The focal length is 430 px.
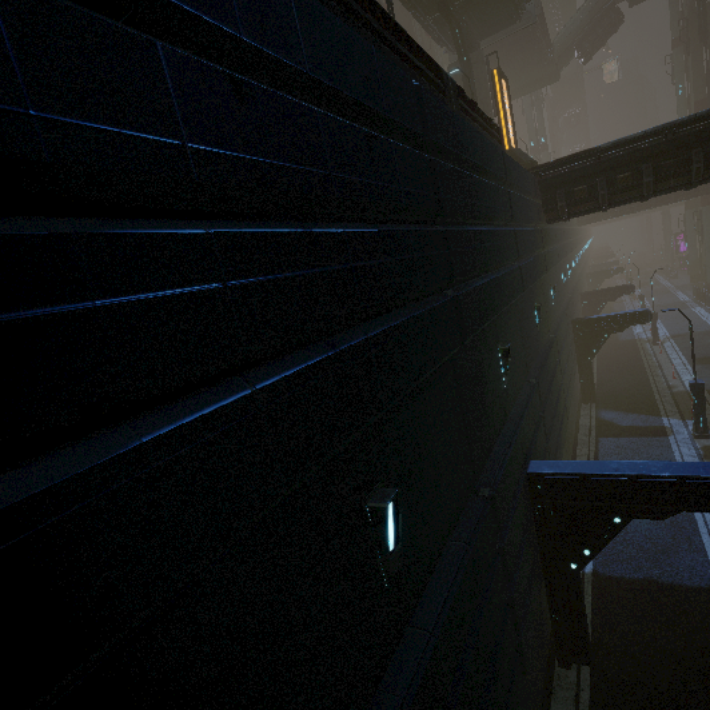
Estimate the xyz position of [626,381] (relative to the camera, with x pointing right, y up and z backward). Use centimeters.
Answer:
(1693, -169, -2714)

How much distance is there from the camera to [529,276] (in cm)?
1242

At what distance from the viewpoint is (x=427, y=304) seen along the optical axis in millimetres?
5257

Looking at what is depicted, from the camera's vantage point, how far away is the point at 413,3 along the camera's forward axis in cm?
2373

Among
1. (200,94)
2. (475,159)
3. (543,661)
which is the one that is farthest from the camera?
(543,661)

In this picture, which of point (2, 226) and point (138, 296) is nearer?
point (2, 226)

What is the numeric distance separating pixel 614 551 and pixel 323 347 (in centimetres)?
1399

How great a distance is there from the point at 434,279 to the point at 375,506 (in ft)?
9.74

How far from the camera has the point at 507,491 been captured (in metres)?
7.51

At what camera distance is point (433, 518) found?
5082 mm

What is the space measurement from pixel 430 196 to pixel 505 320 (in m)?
5.08

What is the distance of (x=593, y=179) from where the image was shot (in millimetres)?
16351

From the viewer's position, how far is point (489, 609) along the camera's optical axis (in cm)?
584

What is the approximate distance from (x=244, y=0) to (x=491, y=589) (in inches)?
278

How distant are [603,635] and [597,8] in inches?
2068

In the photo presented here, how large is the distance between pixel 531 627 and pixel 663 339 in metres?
34.2

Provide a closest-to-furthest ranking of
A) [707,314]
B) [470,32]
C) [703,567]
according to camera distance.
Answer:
1. [703,567]
2. [470,32]
3. [707,314]

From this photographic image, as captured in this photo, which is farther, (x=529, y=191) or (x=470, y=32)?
(x=470, y=32)

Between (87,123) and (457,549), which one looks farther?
(457,549)

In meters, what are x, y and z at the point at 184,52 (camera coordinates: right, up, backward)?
(-0.94, 1.67, -2.42)

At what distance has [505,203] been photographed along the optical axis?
34.0ft

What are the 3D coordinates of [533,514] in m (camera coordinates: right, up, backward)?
(3.82, -3.44, -9.12)

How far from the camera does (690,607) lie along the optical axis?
34.6ft
